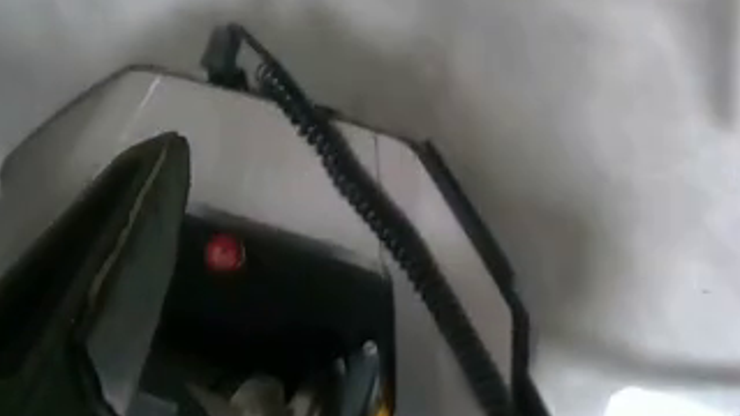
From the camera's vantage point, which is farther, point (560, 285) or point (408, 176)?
point (560, 285)

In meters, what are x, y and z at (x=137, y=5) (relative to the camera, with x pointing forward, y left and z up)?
(0.871, 0.263, 0.232)

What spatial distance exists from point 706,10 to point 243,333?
1.713 feet

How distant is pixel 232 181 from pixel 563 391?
16.47 inches

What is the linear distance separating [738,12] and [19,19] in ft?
2.63

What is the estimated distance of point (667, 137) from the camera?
72.5cm

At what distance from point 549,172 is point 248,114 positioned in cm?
34.1

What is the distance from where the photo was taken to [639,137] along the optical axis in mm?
732

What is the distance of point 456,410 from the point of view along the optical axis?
0.54 m

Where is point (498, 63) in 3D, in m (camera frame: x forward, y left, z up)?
(0.762, -0.132, 0.148)

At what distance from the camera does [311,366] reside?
1.869 feet

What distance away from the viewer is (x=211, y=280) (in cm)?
56.8

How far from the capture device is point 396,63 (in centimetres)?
80.1

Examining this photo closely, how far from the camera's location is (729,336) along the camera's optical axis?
72.3 cm

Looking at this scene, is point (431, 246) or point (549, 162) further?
point (549, 162)

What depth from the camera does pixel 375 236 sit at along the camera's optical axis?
0.53m

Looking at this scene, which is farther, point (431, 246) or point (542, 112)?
point (542, 112)

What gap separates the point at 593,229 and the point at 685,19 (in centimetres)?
22.5

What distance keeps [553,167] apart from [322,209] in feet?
1.03

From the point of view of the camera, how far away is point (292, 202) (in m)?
0.54

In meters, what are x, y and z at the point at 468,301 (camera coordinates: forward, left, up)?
(0.549, -0.072, -0.067)
